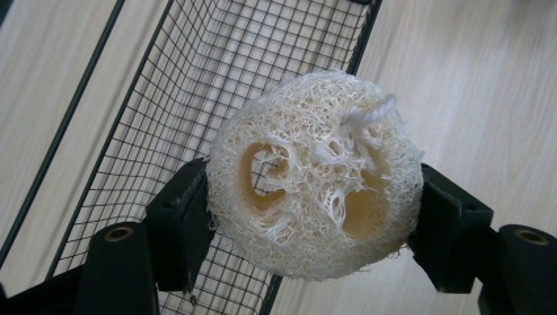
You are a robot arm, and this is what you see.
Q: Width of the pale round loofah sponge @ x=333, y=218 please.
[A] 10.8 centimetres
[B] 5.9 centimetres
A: [B] 5.9 centimetres
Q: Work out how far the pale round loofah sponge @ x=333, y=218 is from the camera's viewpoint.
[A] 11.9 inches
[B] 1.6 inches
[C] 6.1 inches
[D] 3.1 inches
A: [D] 3.1 inches
